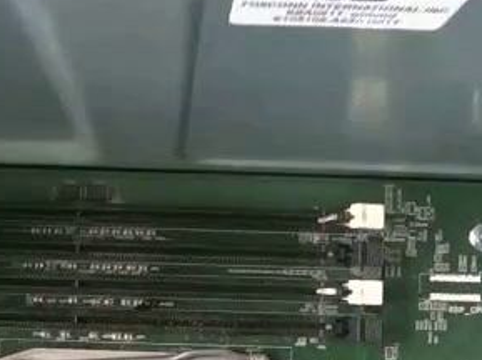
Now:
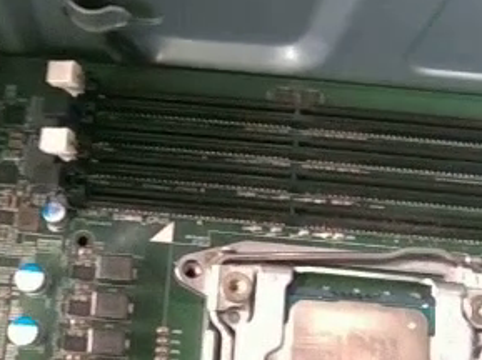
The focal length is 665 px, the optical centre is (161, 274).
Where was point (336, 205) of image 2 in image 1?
[124, 306]
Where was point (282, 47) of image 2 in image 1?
[60, 143]
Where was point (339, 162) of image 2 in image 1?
[127, 260]
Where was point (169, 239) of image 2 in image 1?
out of view
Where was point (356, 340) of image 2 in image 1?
out of view
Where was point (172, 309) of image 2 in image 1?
out of view
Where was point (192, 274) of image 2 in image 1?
out of view
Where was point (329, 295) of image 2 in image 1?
out of view
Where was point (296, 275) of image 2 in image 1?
out of view
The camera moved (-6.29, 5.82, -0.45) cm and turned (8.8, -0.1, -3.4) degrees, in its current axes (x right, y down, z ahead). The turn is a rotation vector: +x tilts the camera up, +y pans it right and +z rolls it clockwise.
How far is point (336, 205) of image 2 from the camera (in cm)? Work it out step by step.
Same point in image 1: (124, 306)
Lens distortion: small
Corrected for the turn = (124, 306) rotated by (-8.8, 0.1, 3.4) degrees = (120, 408)
Disparity in x = 120 − 336 = -216 px
Pixels from centre = 120 − 161 = -41 px
Depth = (focal length × move right − pixels from centre × move ahead) / disparity = (665 × (-6.29) − (-41) × (-0.45)) / (-216) = (-4182.85 − 18.45) / (-216) = -4201.3 / (-216) = 19.5 cm
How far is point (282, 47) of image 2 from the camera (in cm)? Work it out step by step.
Same point in image 1: (60, 143)
Lens distortion: small
Corrected for the turn = (60, 143) rotated by (-8.8, 0.1, 3.4) degrees = (68, 241)
Disparity in x = 68 − 282 = -214 px
Pixels from centre = 68 − 161 = -93 px
Depth = (focal length × move right − pixels from centre × move ahead) / disparity = (665 × (-6.29) − (-93) × (-0.45)) / (-214) = (-4182.85 − 41.85) / (-214) = -4224.7 / (-214) = 19.7 cm
